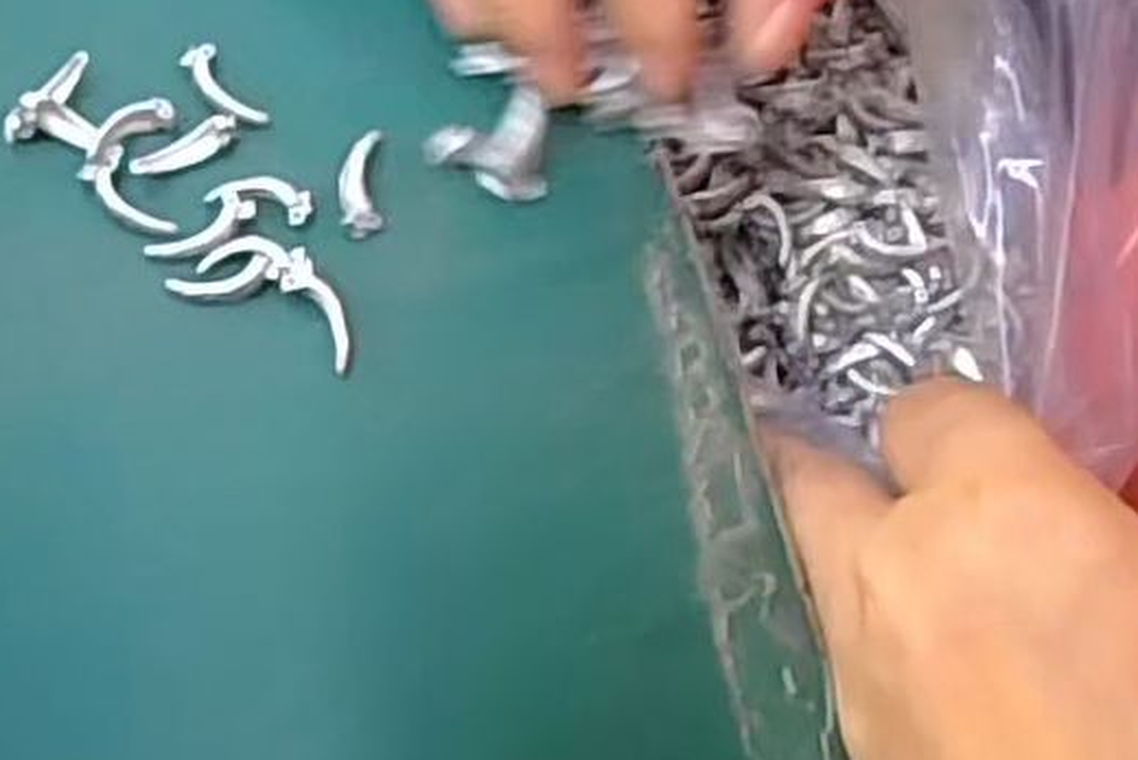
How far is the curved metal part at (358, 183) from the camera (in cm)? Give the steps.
Edge pixels: (363, 133), (364, 238)
Physical size ≈ 2.0 cm
Apparent size = sqrt((364 - 363)^2 + (238 - 133)^2) = 105 px
Focal length ≈ 1350 px
Depth = focal length * physical size / apparent size = 1350 * 2.0 / 105 = 25.7 cm
